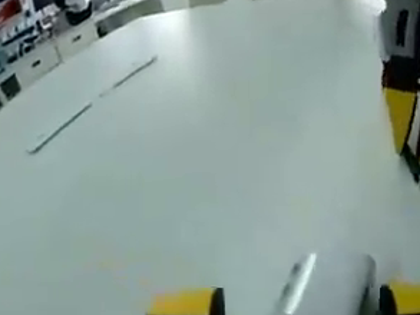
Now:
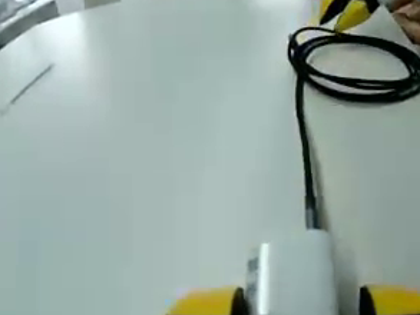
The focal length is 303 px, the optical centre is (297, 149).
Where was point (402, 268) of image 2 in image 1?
out of view
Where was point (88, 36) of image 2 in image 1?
[191, 33]
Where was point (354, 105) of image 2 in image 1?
out of view
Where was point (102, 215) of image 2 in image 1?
[185, 194]
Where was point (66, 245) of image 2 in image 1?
[147, 215]
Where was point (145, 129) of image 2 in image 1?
[237, 125]
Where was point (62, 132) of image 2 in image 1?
[159, 119]
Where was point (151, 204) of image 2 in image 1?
[231, 190]
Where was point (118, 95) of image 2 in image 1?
[215, 92]
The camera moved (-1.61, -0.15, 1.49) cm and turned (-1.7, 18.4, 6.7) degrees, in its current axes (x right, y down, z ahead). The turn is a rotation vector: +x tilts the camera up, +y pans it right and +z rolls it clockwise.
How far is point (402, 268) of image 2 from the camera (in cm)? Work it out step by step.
Match in image 1: out of view, so can't triangulate
Estimated depth ~ 14.2 cm
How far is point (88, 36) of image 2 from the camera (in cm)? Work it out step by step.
Match in image 1: (191, 33)
Lens distortion: too large to triangulate
Estimated depth ~ 47.1 cm
